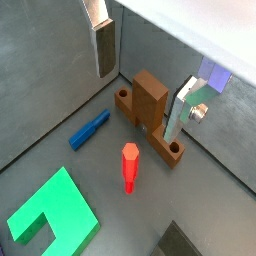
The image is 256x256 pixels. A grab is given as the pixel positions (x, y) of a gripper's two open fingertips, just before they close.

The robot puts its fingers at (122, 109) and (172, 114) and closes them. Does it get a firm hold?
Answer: No

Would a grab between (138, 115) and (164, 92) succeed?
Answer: Yes

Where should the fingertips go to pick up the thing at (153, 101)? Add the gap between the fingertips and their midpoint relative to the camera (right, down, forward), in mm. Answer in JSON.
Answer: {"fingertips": [[131, 86], [167, 113]], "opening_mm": 83, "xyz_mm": [45, -42, 298]}

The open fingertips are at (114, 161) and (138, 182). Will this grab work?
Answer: Yes

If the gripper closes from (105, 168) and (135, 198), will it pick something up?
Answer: No

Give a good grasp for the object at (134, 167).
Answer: [[115, 164], [144, 167]]

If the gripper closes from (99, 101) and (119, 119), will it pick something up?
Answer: No

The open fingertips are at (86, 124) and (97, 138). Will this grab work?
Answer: Yes

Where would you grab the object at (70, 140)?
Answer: [[83, 124], [97, 140]]

